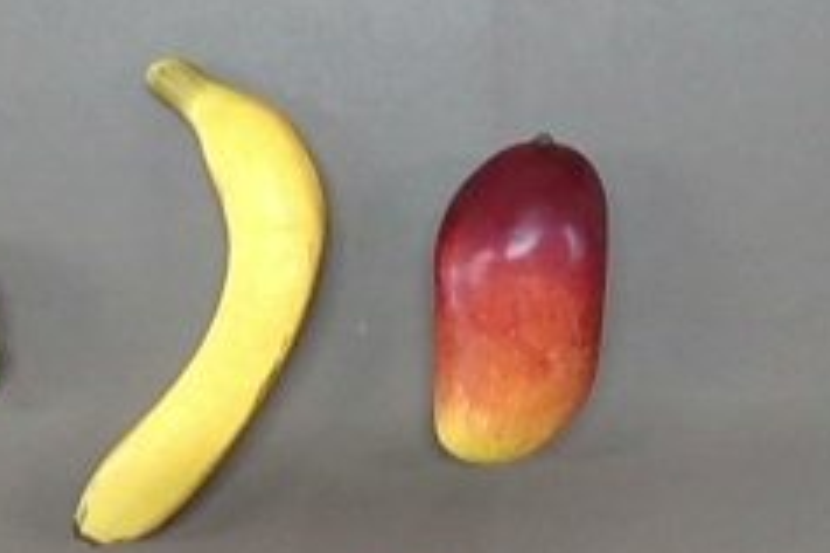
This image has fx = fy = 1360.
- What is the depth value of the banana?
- 50.7 cm, roughly.
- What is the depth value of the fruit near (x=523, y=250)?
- 47.8 cm, roughly.
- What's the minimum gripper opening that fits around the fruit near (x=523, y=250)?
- Around 6.0 cm, I'd say.
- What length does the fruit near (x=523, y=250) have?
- Around 11.4 cm long.
